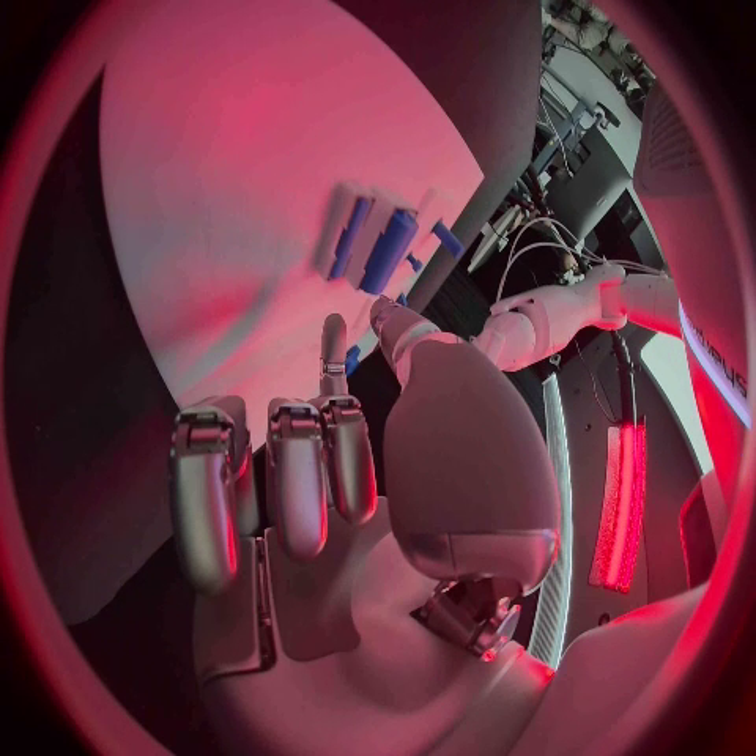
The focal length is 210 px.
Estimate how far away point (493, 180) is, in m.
0.30
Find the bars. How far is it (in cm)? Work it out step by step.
Position in the image: (385, 248)
Endpoints: (366, 292), (409, 213)
Apparent size = √((409 − 366)² + (292 − 213)²) = 90 px
Real size ≈ 6.0 cm
Distance = focal length × real size / apparent size = 210 × 6.0 / 90 = 14.0 cm
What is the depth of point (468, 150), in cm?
16.1
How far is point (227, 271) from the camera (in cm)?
8.3
